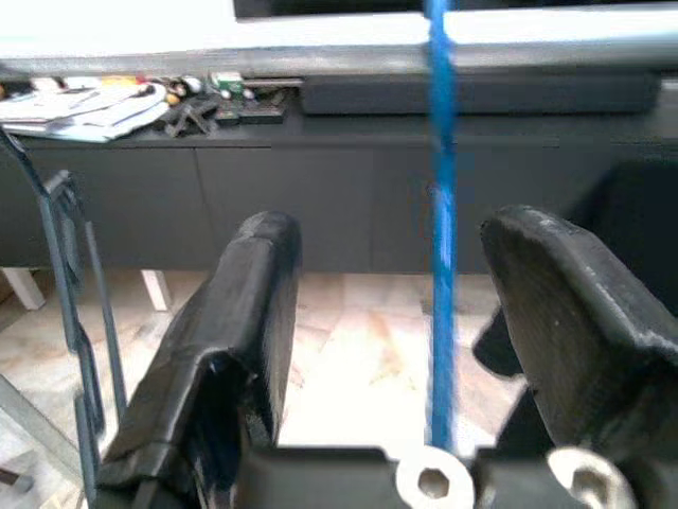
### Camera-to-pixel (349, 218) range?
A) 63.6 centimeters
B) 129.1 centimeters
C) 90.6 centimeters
C

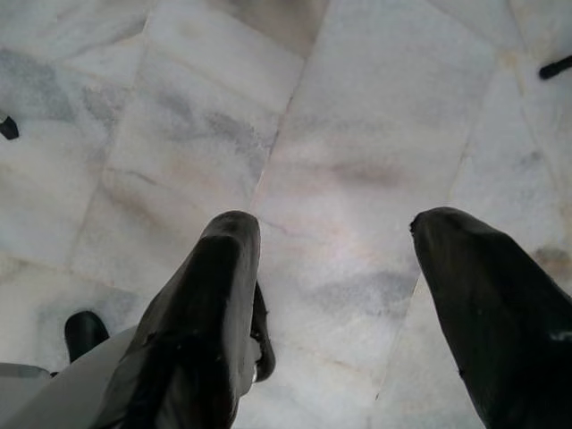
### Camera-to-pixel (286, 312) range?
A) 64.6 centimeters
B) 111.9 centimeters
A

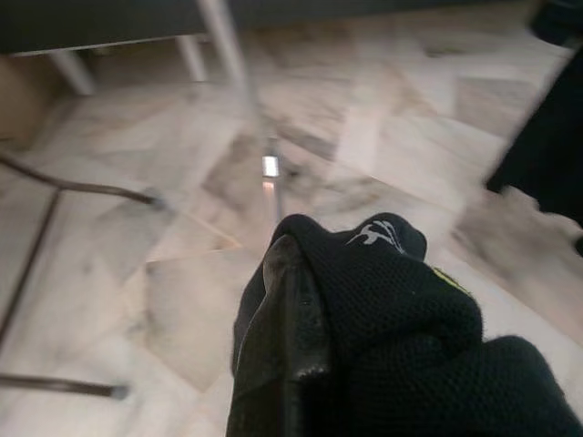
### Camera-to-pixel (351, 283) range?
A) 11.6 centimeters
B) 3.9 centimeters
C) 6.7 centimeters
C

